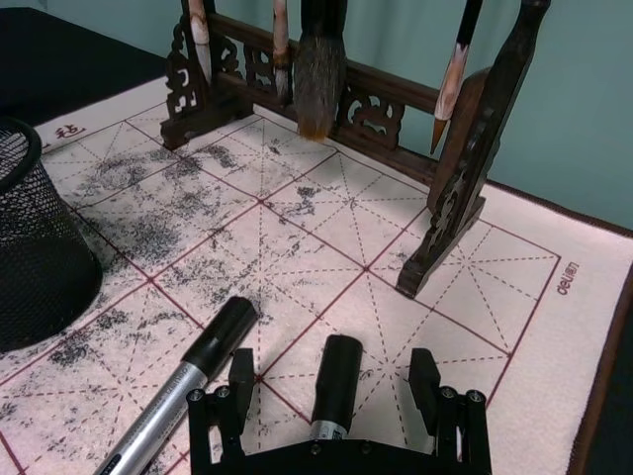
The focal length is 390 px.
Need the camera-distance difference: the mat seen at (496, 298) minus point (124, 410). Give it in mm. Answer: 53
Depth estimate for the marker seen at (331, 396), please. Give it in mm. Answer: 184
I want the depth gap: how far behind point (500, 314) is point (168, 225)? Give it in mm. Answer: 48
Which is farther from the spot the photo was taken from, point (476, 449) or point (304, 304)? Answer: point (304, 304)
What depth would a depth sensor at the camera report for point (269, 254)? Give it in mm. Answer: 269
